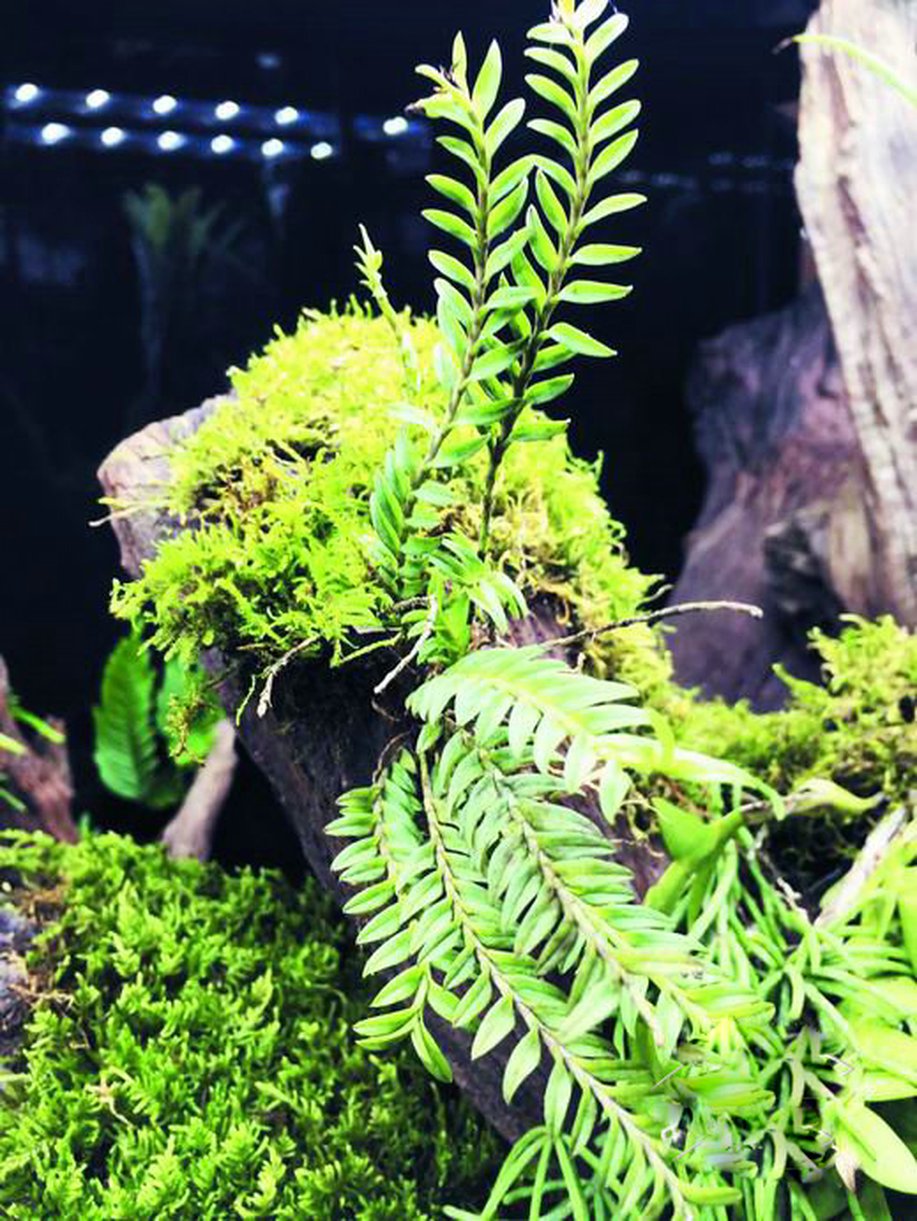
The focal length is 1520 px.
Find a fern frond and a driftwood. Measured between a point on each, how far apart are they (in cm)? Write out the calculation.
Fern frond: at (564, 720), depth ≈ 31.5 cm
Driftwood: at (327, 735), depth ≈ 39.9 cm
Difference in the image plane ≈ 5.7 cm
Depth difference = 39.9 - 31.5 = 8.4 cm
Distance = sqrt(difference in the image plane^2 + depth difference^2) = sqrt(5.7^2 + 8.4^2) = 10.2 cm
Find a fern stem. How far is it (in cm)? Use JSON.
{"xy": [555, 287], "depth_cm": 33.1}
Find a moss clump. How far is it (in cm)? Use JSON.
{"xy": [320, 504], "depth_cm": 39.8}
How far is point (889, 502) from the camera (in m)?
0.547
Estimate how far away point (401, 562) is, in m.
0.363
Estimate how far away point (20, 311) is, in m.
0.572
